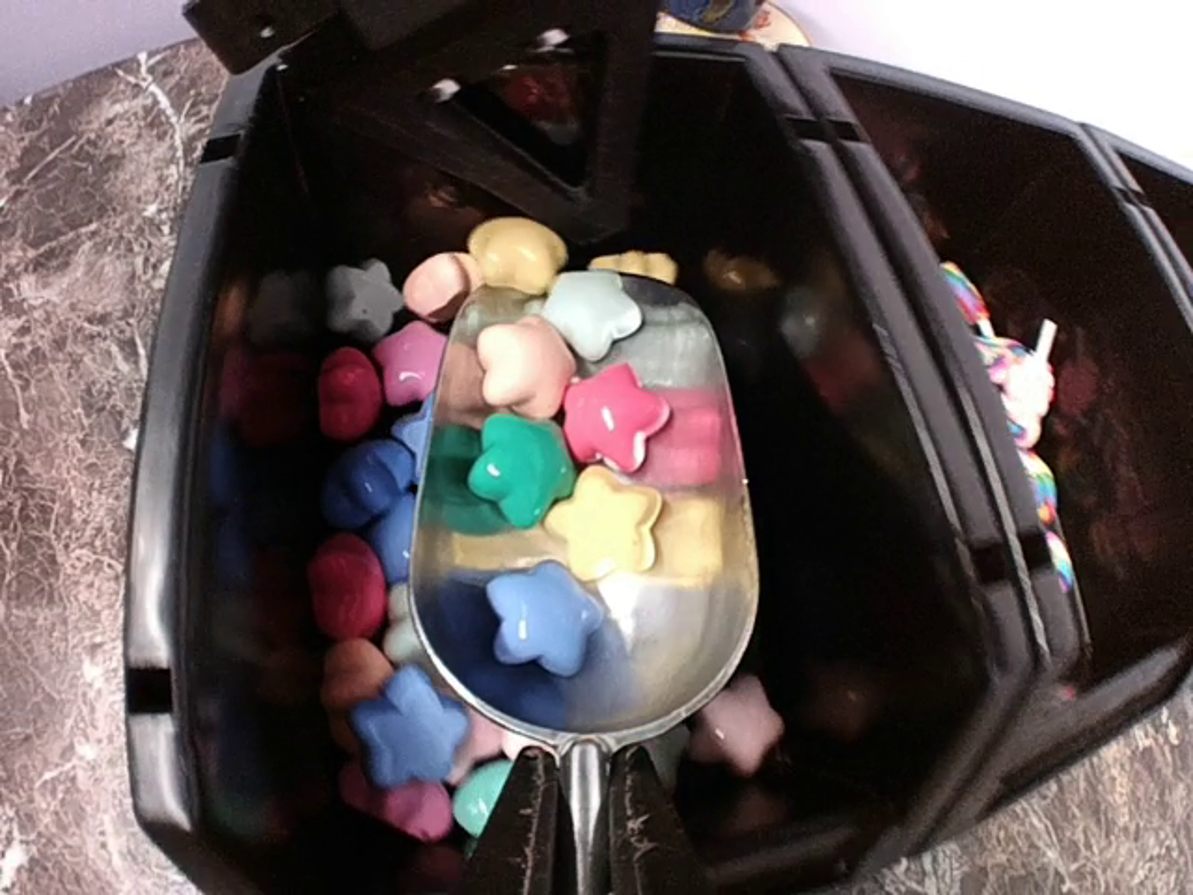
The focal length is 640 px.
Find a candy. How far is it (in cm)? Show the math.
Pixel: (560, 467)
Opposite edges: (509, 523), (538, 419)
Size in the image = sqrt((538 - 509)^2 + (523 - 419)^2) = 108 px
True size: about 2.3 cm
Depth = focal length * true size / size in the image = 640 * 2.3 / 108 = 13.6 cm
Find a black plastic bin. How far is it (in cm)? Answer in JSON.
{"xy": [163, 558], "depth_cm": 6.5}
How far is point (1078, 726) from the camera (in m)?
0.106
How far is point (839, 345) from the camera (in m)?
0.106
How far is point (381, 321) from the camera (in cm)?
15.7
